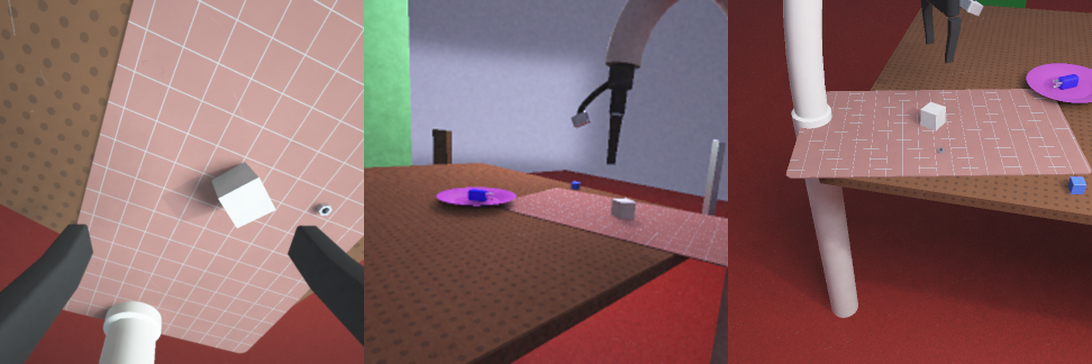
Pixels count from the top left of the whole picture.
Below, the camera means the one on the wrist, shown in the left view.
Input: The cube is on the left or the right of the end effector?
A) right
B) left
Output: A)
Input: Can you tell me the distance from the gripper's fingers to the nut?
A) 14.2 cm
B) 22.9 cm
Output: B)
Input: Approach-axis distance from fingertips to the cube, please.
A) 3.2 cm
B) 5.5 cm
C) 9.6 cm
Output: C)
